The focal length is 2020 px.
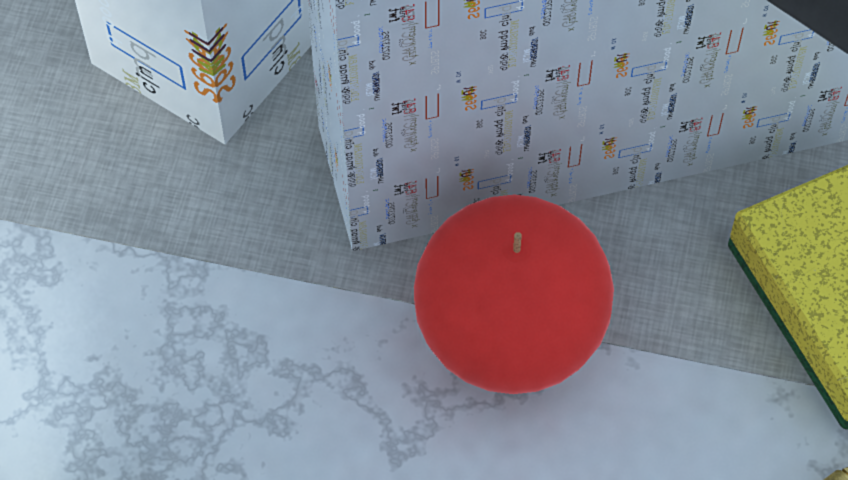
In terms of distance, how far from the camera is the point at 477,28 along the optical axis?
2.194 feet

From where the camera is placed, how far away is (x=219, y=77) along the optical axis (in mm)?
764

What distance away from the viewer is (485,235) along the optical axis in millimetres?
708

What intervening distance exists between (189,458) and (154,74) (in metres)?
0.155

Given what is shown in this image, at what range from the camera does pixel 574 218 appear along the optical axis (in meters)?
0.723

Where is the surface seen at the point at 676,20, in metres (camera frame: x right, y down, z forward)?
(0.087, -0.076, 0.695)

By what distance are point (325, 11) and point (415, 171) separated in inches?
3.48

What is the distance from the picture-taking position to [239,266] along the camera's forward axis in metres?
0.776

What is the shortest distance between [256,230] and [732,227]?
0.183m

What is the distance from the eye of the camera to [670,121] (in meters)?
0.754

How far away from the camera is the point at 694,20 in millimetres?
698

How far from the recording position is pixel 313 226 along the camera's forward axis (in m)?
0.785

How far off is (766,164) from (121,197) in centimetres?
25.4

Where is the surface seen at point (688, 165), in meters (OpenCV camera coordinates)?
(0.103, -0.029, 0.787)

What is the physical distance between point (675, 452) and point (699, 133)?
122mm

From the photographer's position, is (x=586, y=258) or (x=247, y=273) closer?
(x=586, y=258)

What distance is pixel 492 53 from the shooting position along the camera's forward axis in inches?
26.92

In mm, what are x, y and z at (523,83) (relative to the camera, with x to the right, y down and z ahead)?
(35, -55, 705)

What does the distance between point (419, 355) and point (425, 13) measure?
0.157m

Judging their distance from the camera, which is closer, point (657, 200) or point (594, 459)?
point (594, 459)
